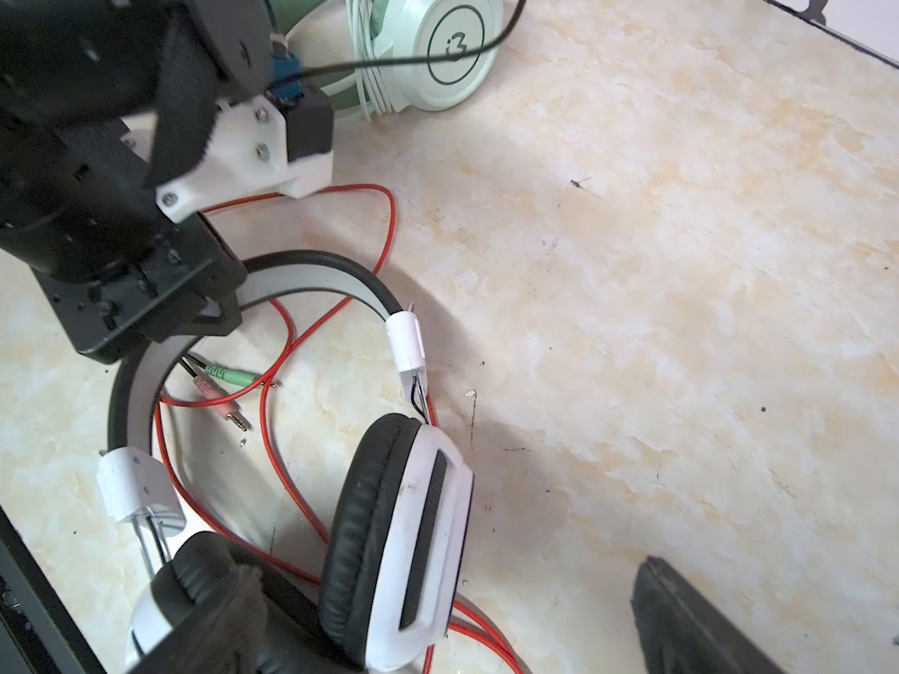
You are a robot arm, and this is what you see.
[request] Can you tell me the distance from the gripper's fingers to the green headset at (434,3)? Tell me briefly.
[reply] Close to 12.6 inches.
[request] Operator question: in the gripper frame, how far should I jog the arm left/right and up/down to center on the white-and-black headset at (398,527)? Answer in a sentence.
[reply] Move the gripper 0.7 inches left and 2.0 inches down.
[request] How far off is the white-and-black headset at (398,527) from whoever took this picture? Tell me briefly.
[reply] Somewhere near 6.7 inches.
